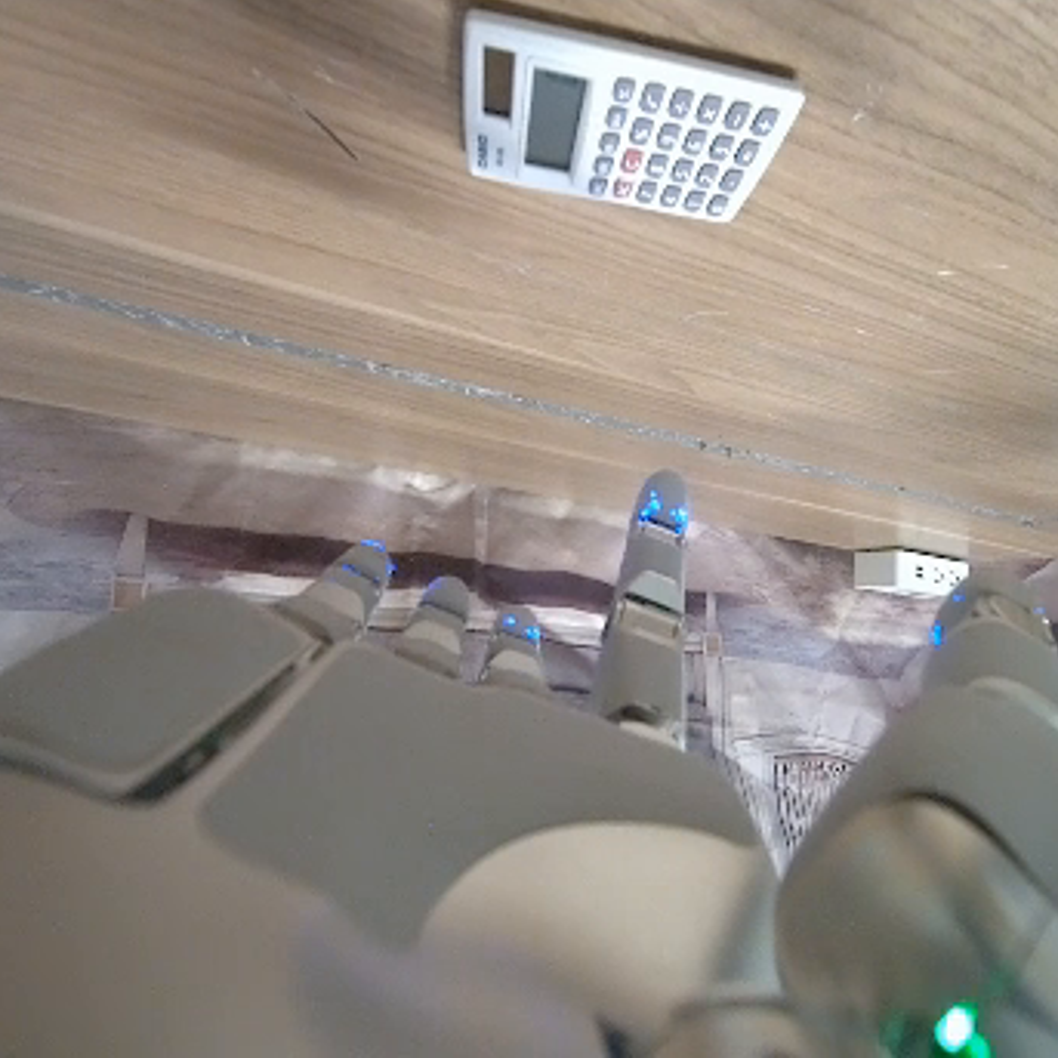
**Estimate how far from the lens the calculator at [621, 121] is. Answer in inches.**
7.1

